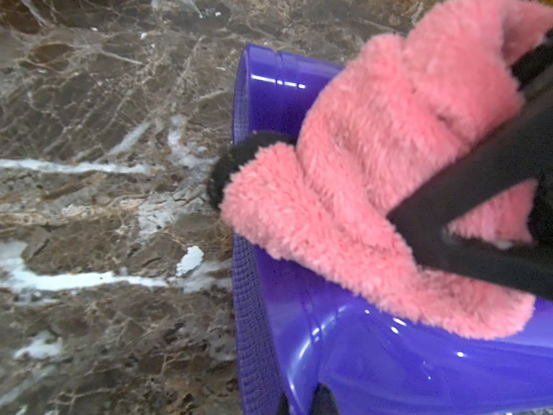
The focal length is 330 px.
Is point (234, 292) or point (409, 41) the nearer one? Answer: point (409, 41)
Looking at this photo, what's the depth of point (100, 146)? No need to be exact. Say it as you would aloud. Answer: fourteen centimetres
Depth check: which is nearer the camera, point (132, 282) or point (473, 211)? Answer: point (473, 211)
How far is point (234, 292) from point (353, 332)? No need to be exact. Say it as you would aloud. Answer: five centimetres
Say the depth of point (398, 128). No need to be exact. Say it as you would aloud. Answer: eight centimetres
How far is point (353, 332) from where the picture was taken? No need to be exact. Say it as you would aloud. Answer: nine centimetres
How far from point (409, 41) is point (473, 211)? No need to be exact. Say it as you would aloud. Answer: four centimetres
